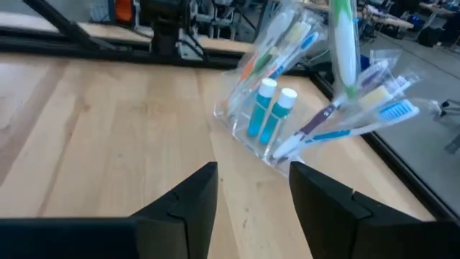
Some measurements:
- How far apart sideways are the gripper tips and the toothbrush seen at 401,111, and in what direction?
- Measured sideways from the fingers, the position of the toothbrush seen at 401,111 is 0.149m to the right.
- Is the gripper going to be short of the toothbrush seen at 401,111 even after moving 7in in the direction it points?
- No.
